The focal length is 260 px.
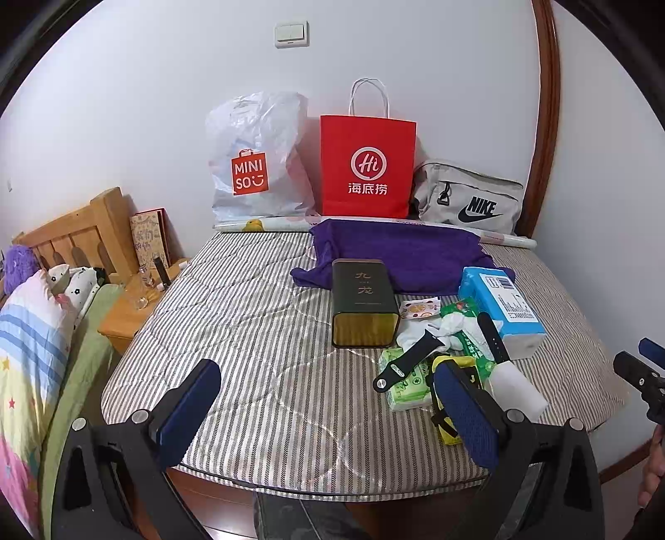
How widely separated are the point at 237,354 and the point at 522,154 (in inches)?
38.01

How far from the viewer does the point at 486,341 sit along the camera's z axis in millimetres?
267

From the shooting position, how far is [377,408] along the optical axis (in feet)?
0.83

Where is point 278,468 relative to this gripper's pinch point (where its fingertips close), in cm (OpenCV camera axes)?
(-4.8, 14.0, 6.8)

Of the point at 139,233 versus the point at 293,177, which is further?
the point at 139,233

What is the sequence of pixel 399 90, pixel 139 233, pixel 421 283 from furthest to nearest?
pixel 139 233, pixel 399 90, pixel 421 283

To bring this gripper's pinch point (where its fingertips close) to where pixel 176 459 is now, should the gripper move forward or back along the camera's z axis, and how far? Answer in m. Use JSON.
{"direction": "back", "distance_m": 0.071}

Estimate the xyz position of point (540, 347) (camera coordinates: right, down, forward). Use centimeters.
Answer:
(34.7, 9.6, 30.0)

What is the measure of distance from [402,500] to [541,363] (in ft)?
0.94

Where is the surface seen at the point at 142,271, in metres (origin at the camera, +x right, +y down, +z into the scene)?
(-0.627, -0.056, 0.695)

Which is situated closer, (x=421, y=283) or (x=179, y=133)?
(x=421, y=283)

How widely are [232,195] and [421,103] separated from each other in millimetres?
559

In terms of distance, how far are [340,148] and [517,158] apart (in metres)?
0.60

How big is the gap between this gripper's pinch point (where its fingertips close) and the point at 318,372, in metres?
0.17

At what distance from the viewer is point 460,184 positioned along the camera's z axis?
1.824 feet

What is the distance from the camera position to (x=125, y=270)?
0.73 metres

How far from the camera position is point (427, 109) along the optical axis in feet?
1.77

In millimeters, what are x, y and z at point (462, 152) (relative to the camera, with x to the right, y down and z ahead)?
(402, -407, 607)

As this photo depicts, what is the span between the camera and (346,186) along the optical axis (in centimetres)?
59.3

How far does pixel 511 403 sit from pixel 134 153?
110.1cm

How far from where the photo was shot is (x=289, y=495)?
19.4cm

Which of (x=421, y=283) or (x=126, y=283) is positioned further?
(x=126, y=283)

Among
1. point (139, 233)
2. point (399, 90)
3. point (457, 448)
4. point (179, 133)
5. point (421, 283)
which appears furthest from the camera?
point (139, 233)

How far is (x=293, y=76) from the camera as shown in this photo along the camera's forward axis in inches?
19.40

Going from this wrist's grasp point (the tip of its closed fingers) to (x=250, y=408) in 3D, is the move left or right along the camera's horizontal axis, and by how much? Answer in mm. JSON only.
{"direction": "left", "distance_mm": 86}

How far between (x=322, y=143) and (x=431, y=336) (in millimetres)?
486

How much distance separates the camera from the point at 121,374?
259mm
